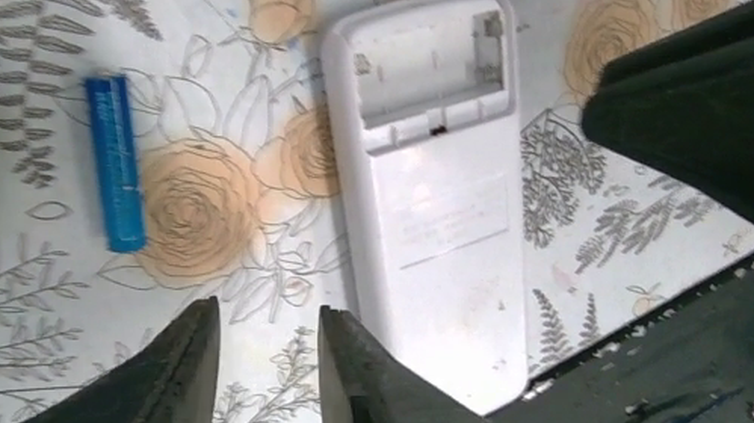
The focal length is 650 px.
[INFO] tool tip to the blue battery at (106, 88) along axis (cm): 4
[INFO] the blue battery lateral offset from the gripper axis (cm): 4 to the left
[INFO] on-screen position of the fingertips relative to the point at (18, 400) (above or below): above
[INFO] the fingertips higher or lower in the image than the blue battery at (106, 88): lower
